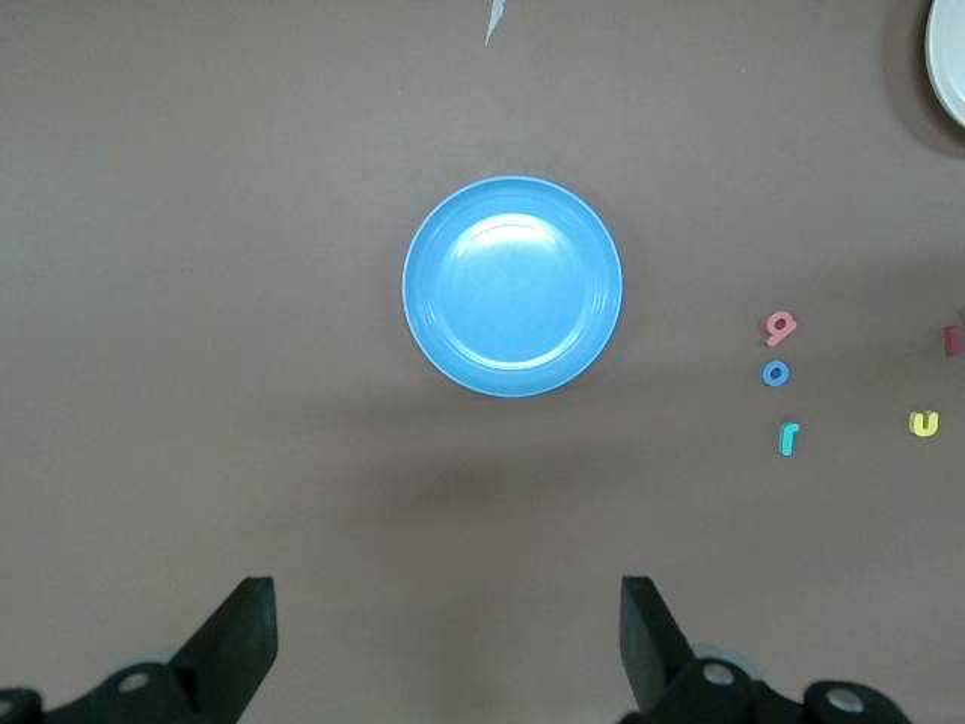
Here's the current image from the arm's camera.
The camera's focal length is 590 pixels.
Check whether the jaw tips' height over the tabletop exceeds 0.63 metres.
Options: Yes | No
No
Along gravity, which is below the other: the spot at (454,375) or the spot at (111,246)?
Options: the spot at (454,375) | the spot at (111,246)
the spot at (111,246)
